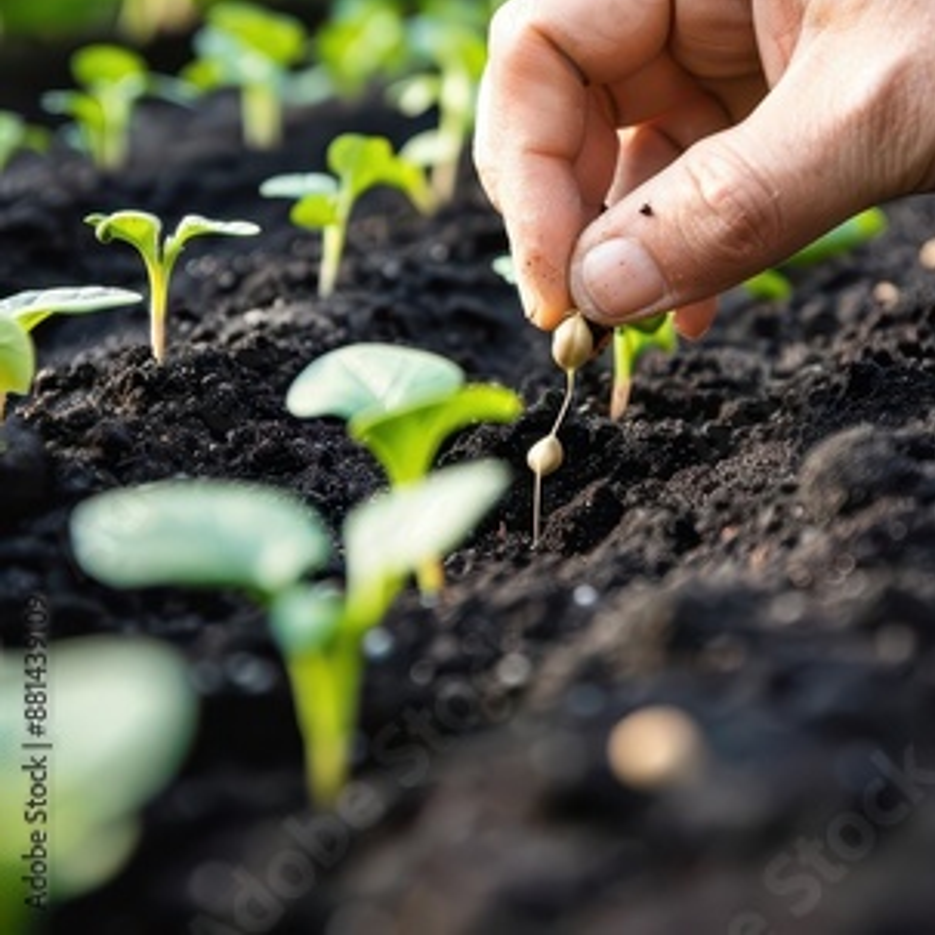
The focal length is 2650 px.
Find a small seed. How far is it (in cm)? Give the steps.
Location: (655, 748)
Endpoints: (609, 754), (705, 742)
Apparent size = √((705 - 609)² + (754 - 742)²) = 97 px
Actual size ≈ 1.0 cm
Distance = focal length · actual size / apparent size = 2650 · 1.0 / 97 = 27.3 cm
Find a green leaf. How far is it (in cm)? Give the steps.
Location: (199, 535)
Endpoints: (72, 532), (328, 538)
Apparent size = √((328 - 72)² + (538 - 532)²) = 256 px
Actual size ≈ 2.9 cm
Distance = focal length · actual size / apparent size = 2650 · 2.9 / 256 = 30.0 cm
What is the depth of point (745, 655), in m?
0.294
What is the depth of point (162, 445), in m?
0.397
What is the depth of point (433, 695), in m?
0.303
